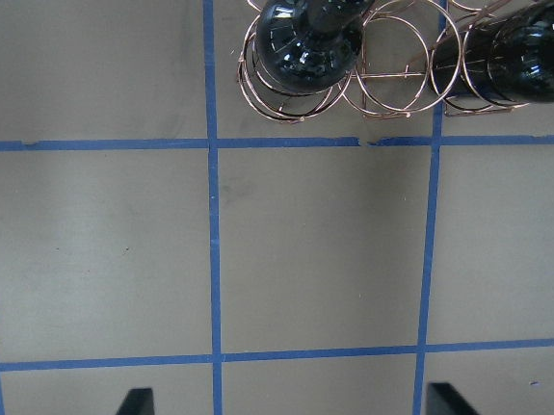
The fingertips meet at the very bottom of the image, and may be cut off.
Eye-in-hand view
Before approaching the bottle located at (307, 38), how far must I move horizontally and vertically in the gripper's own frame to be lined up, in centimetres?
Right 2.0 cm; up 16.3 cm
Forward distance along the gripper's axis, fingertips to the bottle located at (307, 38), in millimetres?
120 mm
